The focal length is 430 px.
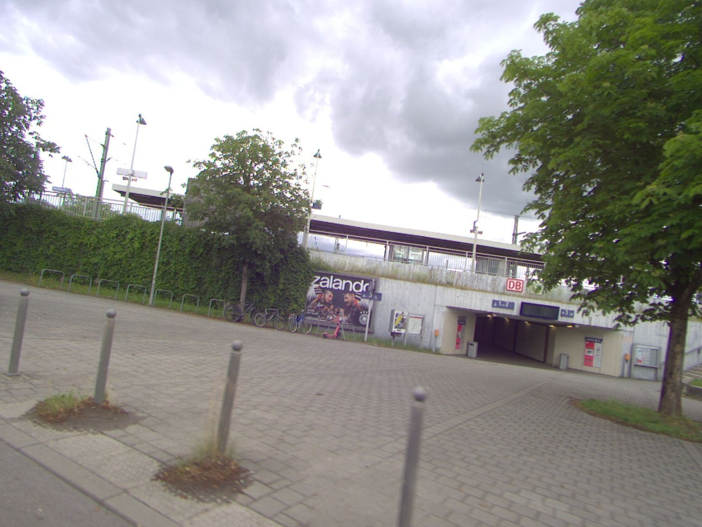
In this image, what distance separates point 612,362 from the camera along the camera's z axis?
24040mm

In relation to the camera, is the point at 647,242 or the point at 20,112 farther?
the point at 20,112

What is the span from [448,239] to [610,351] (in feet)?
52.3

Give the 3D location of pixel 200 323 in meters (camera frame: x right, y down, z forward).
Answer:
(-5.16, 1.98, 14.79)

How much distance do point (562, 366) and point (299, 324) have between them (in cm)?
1553

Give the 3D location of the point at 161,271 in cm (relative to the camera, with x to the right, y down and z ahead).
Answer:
(-987, 41, 2254)

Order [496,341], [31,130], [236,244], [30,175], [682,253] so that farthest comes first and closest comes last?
[496,341], [30,175], [31,130], [236,244], [682,253]

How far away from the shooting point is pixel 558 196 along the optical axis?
1014cm

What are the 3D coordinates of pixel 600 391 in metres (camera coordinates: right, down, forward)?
(8.03, 3.98, 13.84)

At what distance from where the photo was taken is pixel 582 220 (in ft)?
37.0

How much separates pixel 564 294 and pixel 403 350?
11.8 metres

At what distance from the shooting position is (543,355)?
89.5 feet

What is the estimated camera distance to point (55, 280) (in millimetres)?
22280

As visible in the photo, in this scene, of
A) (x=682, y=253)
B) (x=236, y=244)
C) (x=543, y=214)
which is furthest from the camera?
(x=236, y=244)

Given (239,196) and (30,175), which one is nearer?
(239,196)

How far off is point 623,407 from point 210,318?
15.2 metres

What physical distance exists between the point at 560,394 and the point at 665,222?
5167 mm

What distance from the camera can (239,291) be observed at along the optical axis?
2261 cm

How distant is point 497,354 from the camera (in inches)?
1152

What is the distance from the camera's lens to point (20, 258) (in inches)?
871

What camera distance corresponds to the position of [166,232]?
74.3 feet

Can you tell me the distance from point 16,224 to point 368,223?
939 inches
